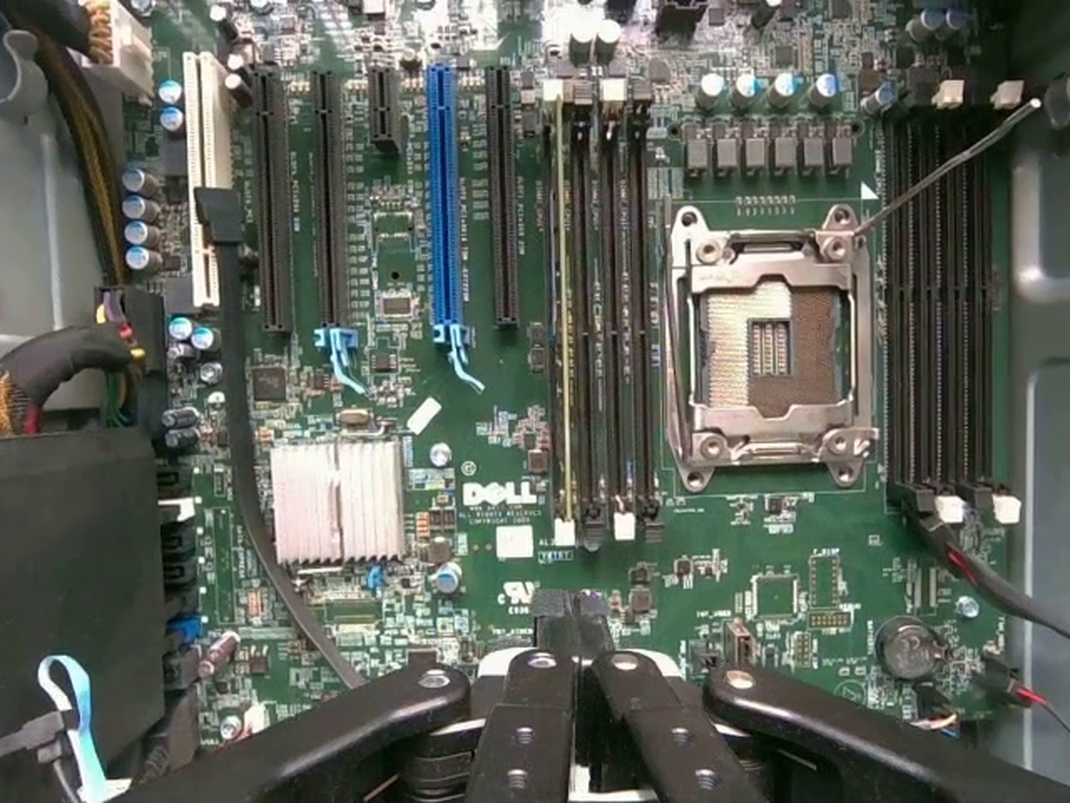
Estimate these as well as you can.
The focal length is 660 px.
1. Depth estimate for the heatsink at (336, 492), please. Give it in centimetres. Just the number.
23.5
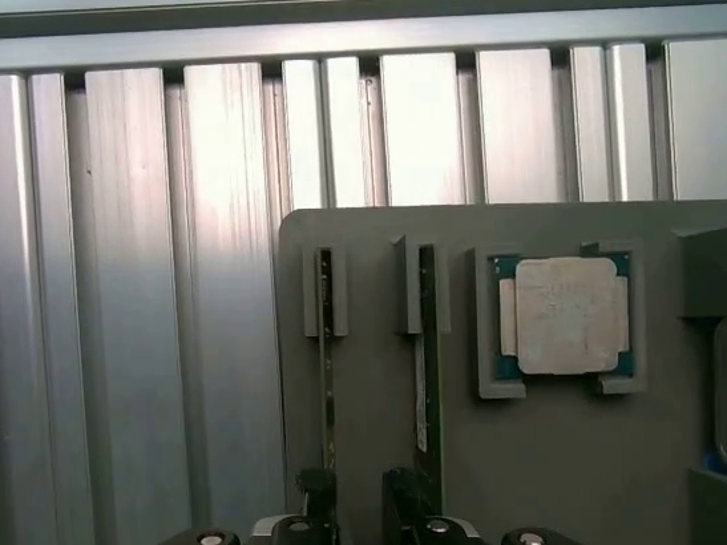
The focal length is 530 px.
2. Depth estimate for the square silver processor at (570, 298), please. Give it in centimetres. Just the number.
19.3
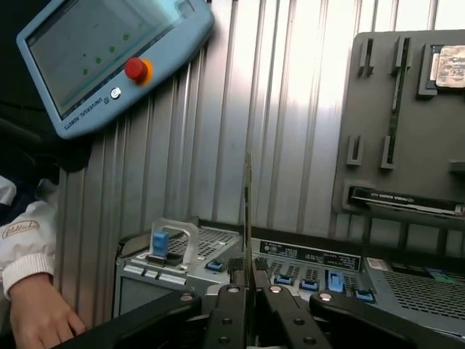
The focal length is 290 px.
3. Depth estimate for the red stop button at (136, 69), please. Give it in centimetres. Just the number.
37.7
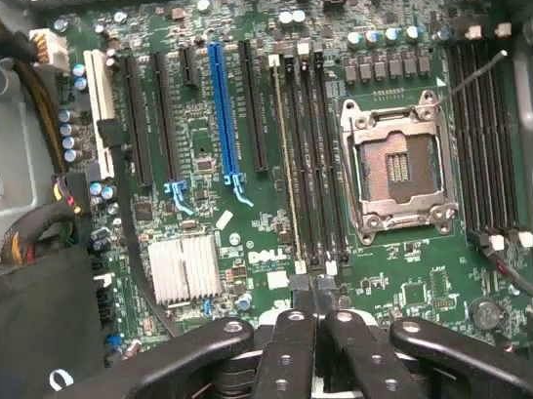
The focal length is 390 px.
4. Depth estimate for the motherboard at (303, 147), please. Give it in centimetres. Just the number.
26.7
